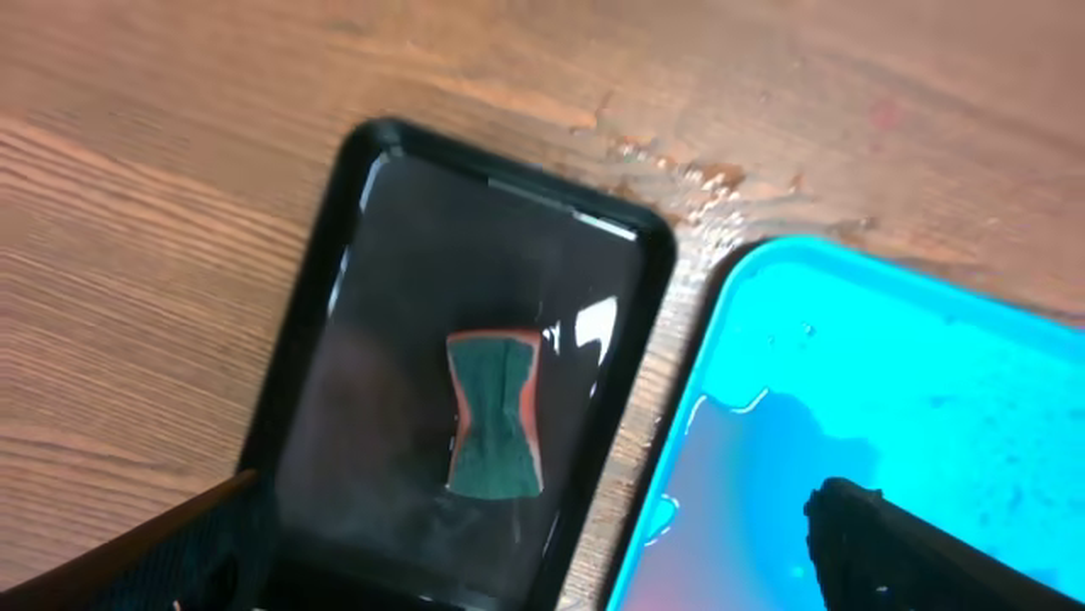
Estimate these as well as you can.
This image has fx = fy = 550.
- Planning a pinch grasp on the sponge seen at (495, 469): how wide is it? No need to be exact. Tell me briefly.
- Close to 4cm.
